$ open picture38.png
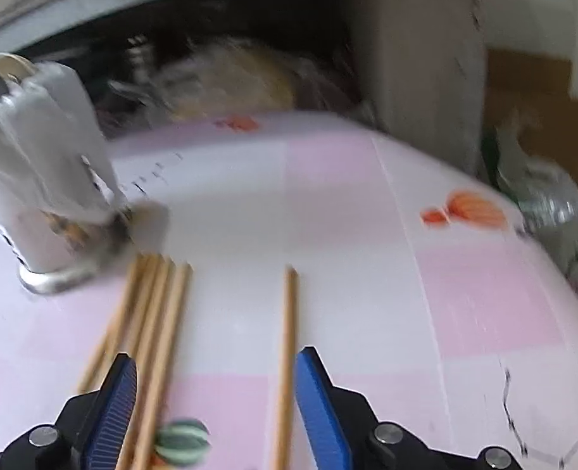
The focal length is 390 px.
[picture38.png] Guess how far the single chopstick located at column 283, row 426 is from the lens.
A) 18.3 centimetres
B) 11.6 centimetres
A
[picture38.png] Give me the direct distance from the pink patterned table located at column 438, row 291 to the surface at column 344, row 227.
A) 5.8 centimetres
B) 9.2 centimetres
B
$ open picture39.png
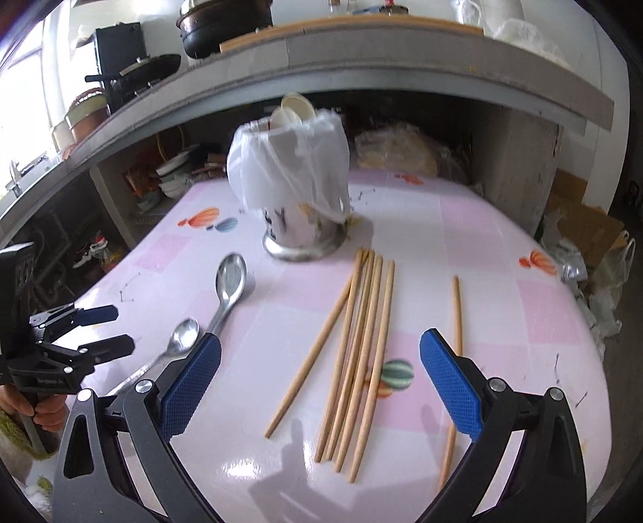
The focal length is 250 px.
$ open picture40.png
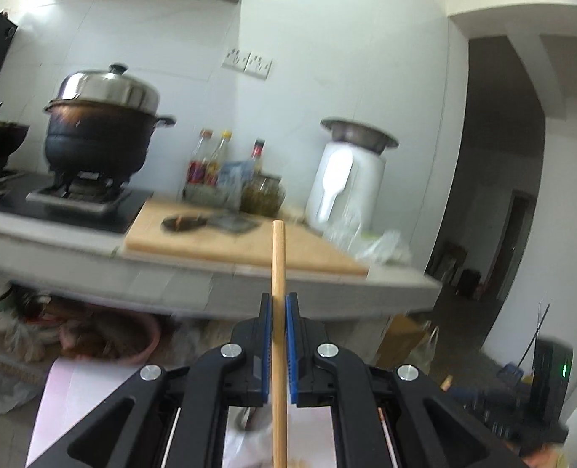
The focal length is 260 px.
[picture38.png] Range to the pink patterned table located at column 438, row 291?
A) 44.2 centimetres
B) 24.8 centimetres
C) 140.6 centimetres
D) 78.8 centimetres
B
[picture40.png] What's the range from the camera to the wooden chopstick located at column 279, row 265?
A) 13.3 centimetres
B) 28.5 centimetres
A
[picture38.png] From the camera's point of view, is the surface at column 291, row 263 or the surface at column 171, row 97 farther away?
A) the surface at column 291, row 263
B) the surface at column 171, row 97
B
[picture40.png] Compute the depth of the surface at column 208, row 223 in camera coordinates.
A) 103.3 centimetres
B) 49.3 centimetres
B
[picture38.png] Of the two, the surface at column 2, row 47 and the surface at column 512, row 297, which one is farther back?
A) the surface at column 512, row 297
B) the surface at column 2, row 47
B
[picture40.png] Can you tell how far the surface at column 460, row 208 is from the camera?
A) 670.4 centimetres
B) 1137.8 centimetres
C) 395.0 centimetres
C
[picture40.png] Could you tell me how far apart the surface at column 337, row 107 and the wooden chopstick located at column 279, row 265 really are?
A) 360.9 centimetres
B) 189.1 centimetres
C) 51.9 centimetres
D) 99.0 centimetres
D
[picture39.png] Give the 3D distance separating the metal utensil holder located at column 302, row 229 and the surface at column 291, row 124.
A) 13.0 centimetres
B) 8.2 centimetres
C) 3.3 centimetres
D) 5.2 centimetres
A
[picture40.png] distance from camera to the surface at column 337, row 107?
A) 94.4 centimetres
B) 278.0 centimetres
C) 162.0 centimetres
A
